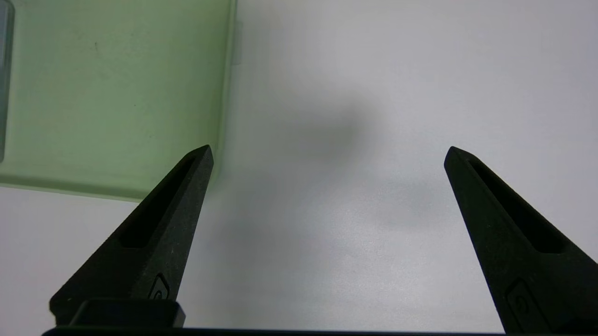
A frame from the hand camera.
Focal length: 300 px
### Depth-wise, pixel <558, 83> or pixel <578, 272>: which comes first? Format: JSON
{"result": "pixel <578, 272>"}

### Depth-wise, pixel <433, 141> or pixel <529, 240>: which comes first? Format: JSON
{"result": "pixel <529, 240>"}

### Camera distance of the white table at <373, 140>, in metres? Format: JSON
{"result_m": 0.229}

